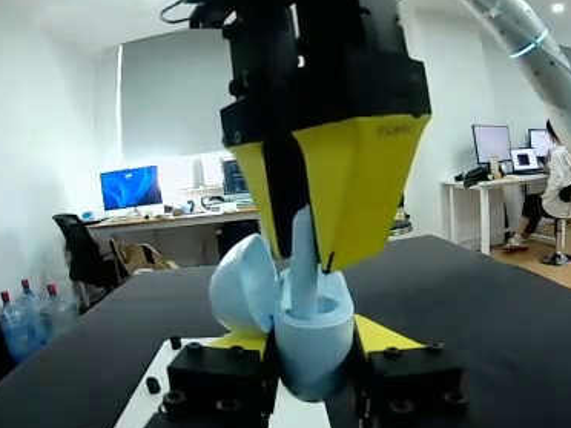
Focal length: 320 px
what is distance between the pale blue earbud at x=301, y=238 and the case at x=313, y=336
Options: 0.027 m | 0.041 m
0.027 m
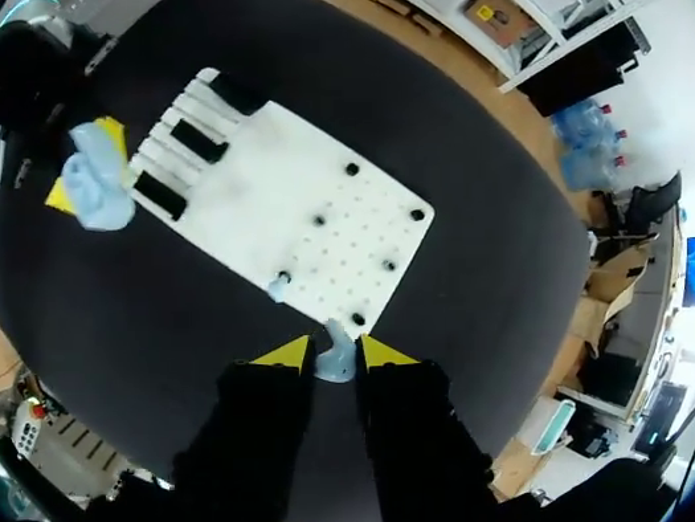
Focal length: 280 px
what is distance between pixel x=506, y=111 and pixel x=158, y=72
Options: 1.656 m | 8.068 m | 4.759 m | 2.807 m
1.656 m
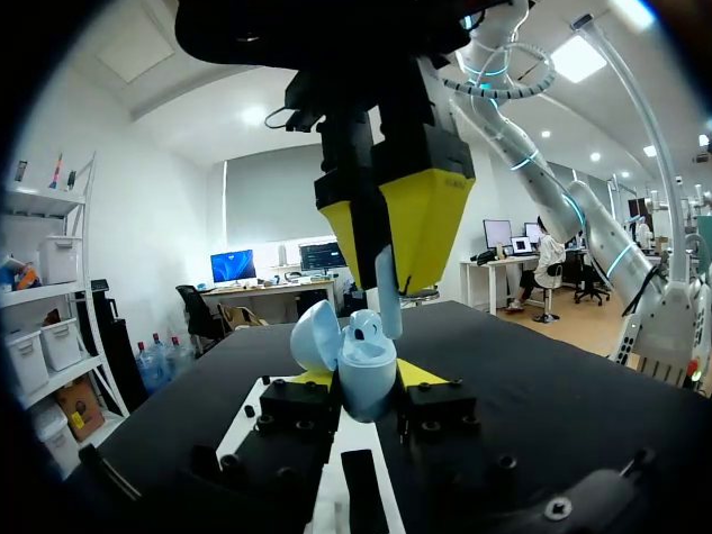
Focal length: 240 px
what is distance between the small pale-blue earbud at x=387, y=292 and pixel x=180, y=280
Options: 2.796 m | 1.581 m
2.796 m
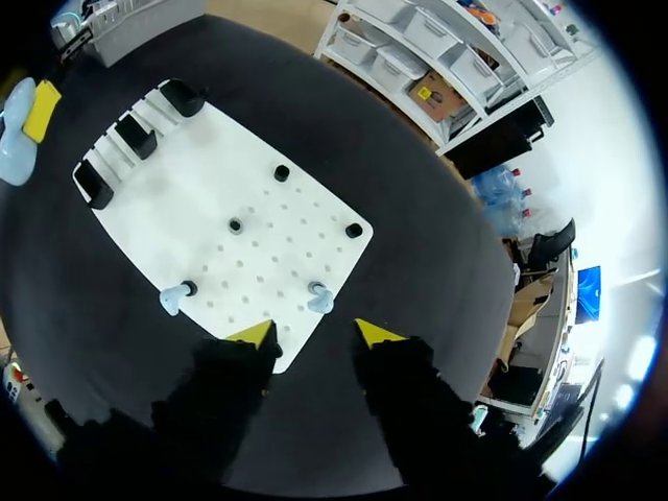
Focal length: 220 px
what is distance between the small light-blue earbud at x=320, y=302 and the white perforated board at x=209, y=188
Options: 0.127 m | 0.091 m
0.127 m
